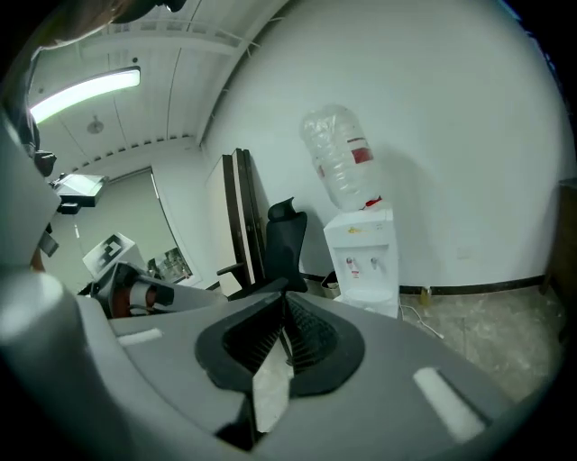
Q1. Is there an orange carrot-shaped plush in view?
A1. No.

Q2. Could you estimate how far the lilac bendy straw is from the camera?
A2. There isn't a lilac bendy straw in this view.

